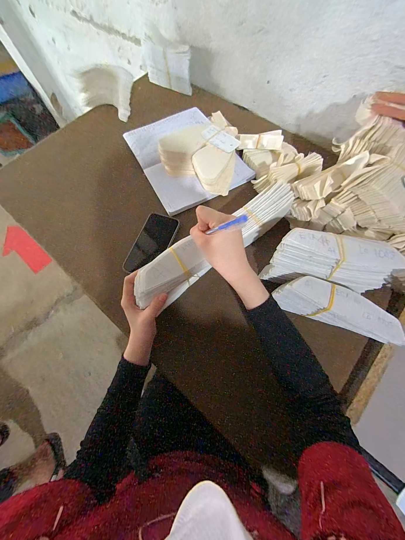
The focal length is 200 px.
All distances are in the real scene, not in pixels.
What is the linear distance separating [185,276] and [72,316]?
3.576 feet

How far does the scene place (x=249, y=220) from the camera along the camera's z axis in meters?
0.421

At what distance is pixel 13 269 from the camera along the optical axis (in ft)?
3.933

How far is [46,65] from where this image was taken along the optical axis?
116.3 cm

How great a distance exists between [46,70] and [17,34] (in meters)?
0.157

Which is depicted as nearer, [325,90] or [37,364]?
[325,90]

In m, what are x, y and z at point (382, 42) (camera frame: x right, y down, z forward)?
(0.338, -0.426, 0.370)

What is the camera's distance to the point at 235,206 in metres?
0.499

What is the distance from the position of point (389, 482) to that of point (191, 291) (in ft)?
1.441

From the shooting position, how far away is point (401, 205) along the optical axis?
0.307 m

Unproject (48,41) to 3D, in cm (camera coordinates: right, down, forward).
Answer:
(-77.1, -114.7, 98.8)

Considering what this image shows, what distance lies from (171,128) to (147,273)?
51.4 cm

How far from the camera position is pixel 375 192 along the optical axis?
0.313 m

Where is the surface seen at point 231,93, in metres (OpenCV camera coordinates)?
(0.091, -0.546, 0.609)

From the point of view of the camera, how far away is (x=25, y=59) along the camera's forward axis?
1132 millimetres

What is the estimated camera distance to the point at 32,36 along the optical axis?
1.047 m

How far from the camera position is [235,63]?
0.548m

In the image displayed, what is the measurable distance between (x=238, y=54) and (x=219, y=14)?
89 mm

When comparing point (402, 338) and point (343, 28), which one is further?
point (343, 28)

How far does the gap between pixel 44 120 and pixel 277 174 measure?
76.37 inches

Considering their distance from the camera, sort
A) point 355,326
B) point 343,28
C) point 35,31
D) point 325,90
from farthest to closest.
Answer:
point 35,31 > point 325,90 > point 343,28 > point 355,326

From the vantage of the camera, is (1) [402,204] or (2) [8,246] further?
(2) [8,246]

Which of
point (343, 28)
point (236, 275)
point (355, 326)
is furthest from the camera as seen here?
point (343, 28)
